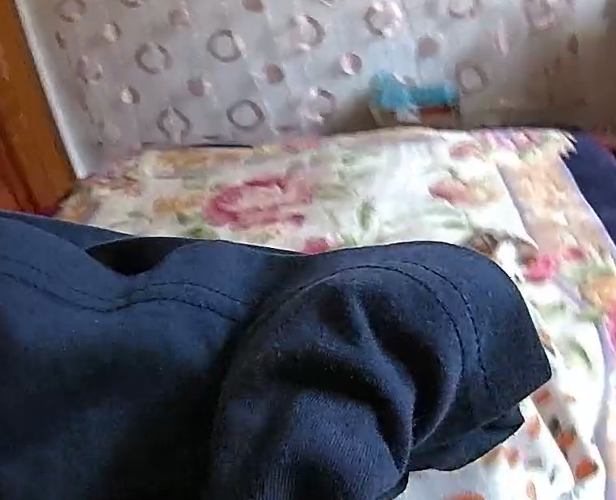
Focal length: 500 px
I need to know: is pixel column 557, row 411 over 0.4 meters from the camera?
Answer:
yes
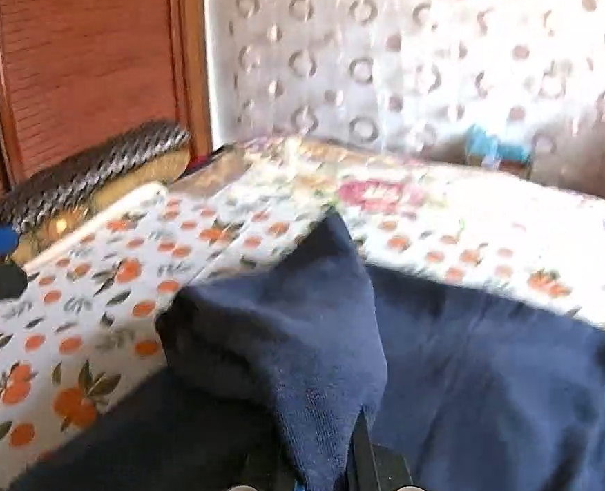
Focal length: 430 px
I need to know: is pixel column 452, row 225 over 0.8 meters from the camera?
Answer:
yes
